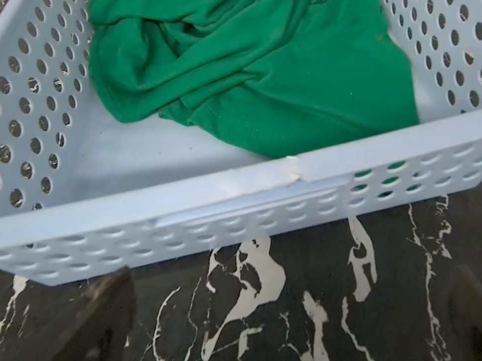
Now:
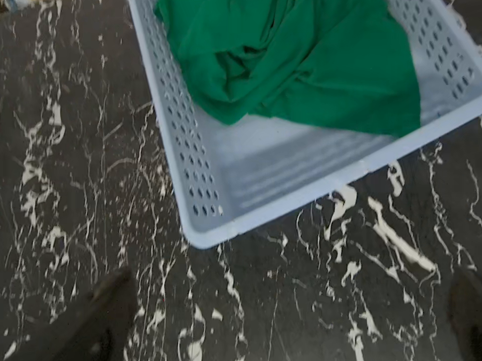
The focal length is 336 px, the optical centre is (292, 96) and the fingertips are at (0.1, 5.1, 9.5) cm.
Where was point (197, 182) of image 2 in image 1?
out of view
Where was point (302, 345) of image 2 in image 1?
out of view
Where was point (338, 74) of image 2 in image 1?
[302, 88]
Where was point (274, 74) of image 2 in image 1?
[212, 65]
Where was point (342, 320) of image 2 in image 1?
out of view
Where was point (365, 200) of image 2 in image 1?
[297, 296]
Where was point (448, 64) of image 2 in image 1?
[473, 83]
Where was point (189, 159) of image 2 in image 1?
[9, 125]
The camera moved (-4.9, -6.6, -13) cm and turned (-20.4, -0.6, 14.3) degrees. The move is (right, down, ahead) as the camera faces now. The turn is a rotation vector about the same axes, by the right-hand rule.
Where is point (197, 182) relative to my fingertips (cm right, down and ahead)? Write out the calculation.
Match in image 1: out of view, so can't triangulate
Depth by eye ≈ 29.5 cm
Right of the camera ≈ -8.3 cm
Down from the camera ≈ 7.1 cm
From the fingertips = (right, down, depth) - fingertips = (-8.3, 7.1, 29.5) - (0.1, 5.1, 9.5) = (-8.4, 2.0, 20.0) cm
If I closed now, would that point be between the fingertips? no
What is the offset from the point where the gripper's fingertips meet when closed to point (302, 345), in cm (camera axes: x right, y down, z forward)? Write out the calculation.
Match in image 1: out of view, so can't triangulate
Depth by eye ≈ 28.8 cm
Right of the camera ≈ 0.9 cm
Down from the camera ≈ 20.0 cm
From the fingertips = (right, down, depth) - fingertips = (0.9, 20.0, 28.8) - (0.1, 5.1, 9.5) = (0.8, 14.9, 19.3) cm
If I closed now, would that point be between the fingertips? no
